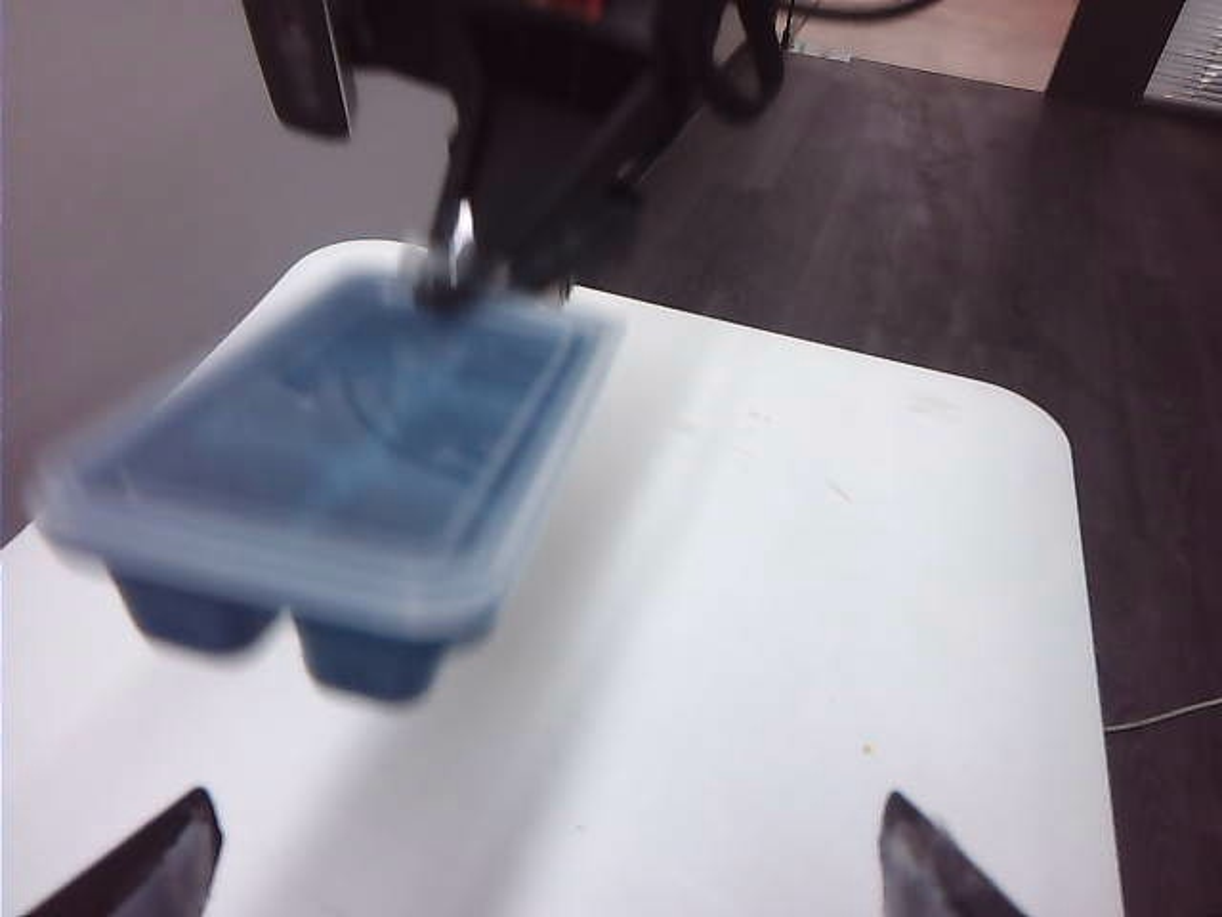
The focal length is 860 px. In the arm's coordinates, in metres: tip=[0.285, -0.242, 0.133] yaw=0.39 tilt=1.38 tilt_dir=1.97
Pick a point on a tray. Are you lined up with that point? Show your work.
Tray: pixel (344, 478)
Going straight down, the gripper lands: below the image
Offset right in the image ≈ -0.046 m
Offset up in the image ≈ 0.076 m
Image right, in the arm's axes = (cos(yaw), sin(yaw)) = (cos(0.39), sin(0.39)) = (0.925, 0.380)
Image up, in the arm's axes = (-sin(yaw), cos(yaw)) = (-0.380, 0.925)
Move = offset right × image right + offset up × image up = -0.046 × (0.925, 0.380) + 0.076 × (-0.380, 0.925) = (-0.071, 0.053) m
Goal = tip + move = (0.285, -0.242) + (-0.071, 0.053) = (0.214, -0.189) m
Length of the move = √((-0.071)² + 0.053²) = 0.089 m
Lined up (within 0.02 m)? 0.089 ≥ 0.02, so no
